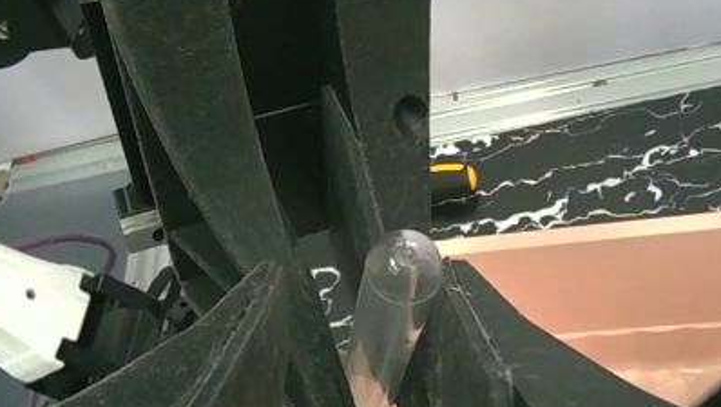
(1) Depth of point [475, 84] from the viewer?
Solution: 790 mm
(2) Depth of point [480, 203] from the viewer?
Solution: 658 mm
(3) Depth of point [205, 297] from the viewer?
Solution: 199 mm
